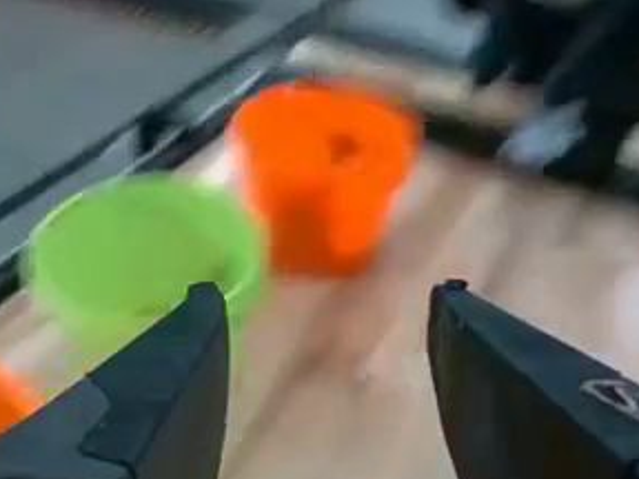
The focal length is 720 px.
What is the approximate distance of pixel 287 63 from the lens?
91.9 cm

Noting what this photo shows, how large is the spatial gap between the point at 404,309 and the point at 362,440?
0.441 ft

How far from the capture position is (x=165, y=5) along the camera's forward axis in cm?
338.0

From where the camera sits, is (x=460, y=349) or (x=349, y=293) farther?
(x=349, y=293)

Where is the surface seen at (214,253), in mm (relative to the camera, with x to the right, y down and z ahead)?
(-77, 10, 518)

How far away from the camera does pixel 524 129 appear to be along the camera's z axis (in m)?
0.802

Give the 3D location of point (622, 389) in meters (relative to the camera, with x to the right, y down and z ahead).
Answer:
(0.030, 0.015, 0.076)

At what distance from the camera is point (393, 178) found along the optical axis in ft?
1.775

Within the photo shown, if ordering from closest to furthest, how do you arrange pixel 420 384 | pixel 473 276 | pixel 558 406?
pixel 558 406
pixel 420 384
pixel 473 276

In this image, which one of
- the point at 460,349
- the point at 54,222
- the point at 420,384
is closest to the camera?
the point at 460,349

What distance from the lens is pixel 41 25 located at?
3101 millimetres

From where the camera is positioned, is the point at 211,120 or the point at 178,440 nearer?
the point at 178,440

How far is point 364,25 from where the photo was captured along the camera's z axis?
3.876ft

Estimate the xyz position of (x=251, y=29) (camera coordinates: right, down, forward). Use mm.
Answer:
(-311, -950, 3185)

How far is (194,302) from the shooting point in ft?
0.322

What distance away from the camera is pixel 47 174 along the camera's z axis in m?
2.185

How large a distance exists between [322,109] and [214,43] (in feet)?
8.434

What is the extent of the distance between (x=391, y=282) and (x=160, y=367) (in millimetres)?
542

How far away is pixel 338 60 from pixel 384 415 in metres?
0.558

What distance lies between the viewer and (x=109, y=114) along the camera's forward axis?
251.1 cm

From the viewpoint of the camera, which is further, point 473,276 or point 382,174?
point 473,276

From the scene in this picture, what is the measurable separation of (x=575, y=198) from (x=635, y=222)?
59 mm

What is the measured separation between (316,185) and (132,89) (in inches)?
91.90
